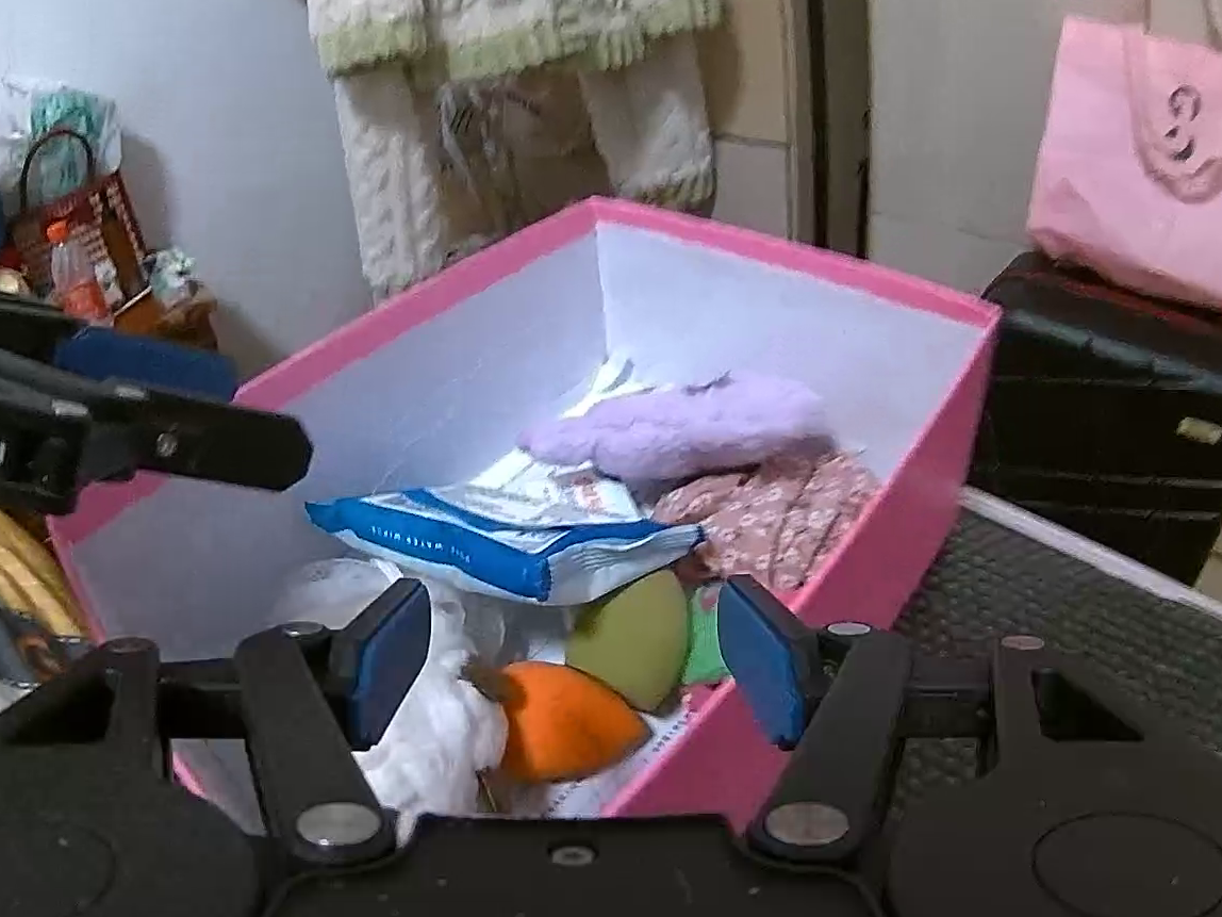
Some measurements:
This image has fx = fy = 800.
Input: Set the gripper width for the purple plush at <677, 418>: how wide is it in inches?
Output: 1.4 inches.
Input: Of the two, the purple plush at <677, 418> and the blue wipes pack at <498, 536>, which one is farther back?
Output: The purple plush.
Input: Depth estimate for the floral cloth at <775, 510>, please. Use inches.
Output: 11.4 inches.
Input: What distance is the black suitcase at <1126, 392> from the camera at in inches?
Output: 25.7 inches.
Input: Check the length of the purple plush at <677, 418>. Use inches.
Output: 4.5 inches.
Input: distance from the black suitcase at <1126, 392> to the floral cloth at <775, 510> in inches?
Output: 23.8 inches.
